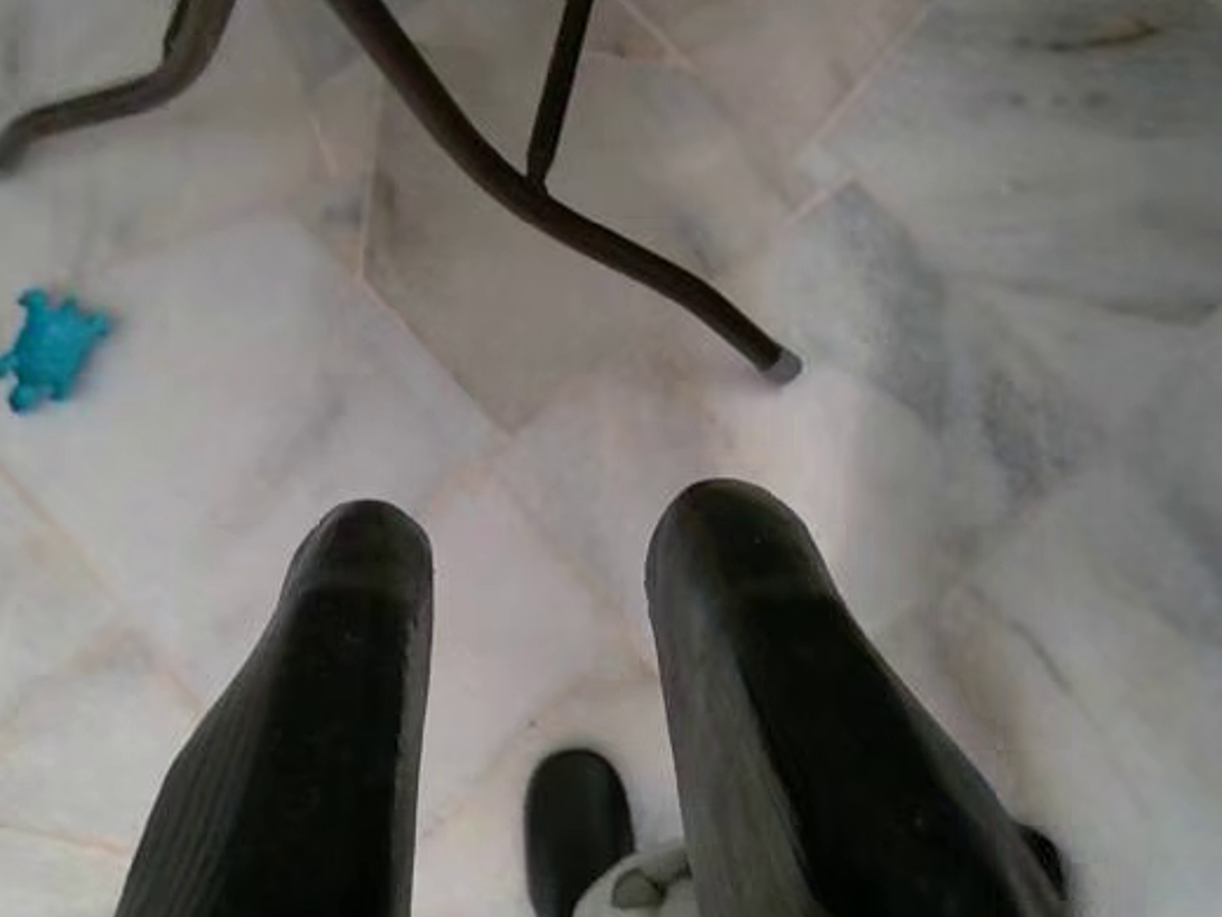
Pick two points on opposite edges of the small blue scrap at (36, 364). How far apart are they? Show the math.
Physical span ≈ 8.9 cm
Endpoints: (12, 407), (74, 299)
Apparent span = sqrt((74 - 12)^2 + (407 - 299)^2) = 125 px
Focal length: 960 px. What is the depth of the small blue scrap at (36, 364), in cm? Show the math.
Distance = focal length * physical span / apparent span = 960 * 8.9 / 125 = 68.4 cm
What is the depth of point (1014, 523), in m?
0.654
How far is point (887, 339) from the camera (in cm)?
68.8
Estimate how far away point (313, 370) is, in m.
0.687
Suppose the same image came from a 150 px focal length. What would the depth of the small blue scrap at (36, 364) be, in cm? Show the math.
Distance = focal length * physical span / apparent span = 150 * 8.9 / 125 = 10.7 cm
